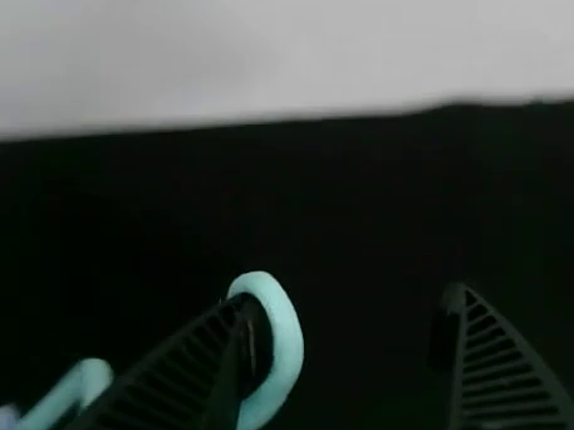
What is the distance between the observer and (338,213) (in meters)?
0.322

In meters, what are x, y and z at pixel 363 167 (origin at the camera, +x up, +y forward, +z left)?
(0.028, 0.333, -0.045)

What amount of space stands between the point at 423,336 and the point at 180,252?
0.143 meters

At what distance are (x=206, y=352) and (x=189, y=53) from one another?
0.921 feet

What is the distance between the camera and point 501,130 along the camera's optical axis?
0.330 meters

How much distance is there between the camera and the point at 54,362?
0.318 meters

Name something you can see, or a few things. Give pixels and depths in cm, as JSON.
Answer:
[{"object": "pale wall", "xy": [302, 14], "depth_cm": 34.1}]

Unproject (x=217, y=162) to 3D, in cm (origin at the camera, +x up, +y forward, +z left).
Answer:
(3.2, 35.2, 4.3)

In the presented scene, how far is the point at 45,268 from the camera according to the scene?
343mm

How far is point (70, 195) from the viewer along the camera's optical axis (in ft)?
1.186

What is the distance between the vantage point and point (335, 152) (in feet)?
1.121

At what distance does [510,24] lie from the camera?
335 millimetres

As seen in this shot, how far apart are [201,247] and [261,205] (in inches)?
1.66

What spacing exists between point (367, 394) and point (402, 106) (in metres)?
0.175

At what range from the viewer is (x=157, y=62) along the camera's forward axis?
0.357m
